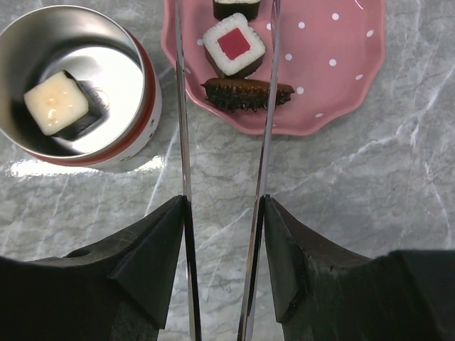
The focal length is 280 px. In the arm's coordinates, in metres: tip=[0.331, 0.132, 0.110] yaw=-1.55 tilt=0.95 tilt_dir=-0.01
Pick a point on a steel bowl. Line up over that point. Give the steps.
Steel bowl: at (142, 128)
Spot straight below the gripper: (224, 198)
Gap right in the image ~ -0.060 m
Gap up in the image ~ 0.053 m
Image right, in the arm's axes = (cos(yaw), sin(yaw)) = (cos(-1.55), sin(-1.55)) = (0.021, -1.000)
Image up, in the arm's axes = (-sin(yaw), cos(yaw)) = (1.000, 0.021)
Move = gap right * image right + gap up * image up = -0.060 * (0.021, -1.000) + 0.053 * (1.000, 0.021) = (0.052, 0.061) m
New position = tip + move = (0.331, 0.132) + (0.052, 0.061) = (0.383, 0.193) m
Length of the move = sqrt(0.052**2 + 0.061**2) = 0.080 m
Lined up to begin with (within 0.02 m)? 0.080 >= 0.02, so no
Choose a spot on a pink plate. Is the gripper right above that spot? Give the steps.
Pink plate: at (334, 64)
Spot straight below the gripper: (224, 198)
Gap right in the image ~ 0.101 m
Gap up in the image ~ 0.122 m
Image right, in the arm's axes = (cos(yaw), sin(yaw)) = (cos(-1.55), sin(-1.55)) = (0.021, -1.000)
Image up, in the arm's axes = (-sin(yaw), cos(yaw)) = (1.000, 0.021)
Move = gap right * image right + gap up * image up = 0.101 * (0.021, -1.000) + 0.122 * (1.000, 0.021) = (0.124, -0.098) m
New position = tip + move = (0.331, 0.132) + (0.124, -0.098) = (0.455, 0.034) m
Length of the move = sqrt(0.124**2 + (-0.098)**2) = 0.158 m
Lined up (within 0.02 m)? 0.158 >= 0.02, so no
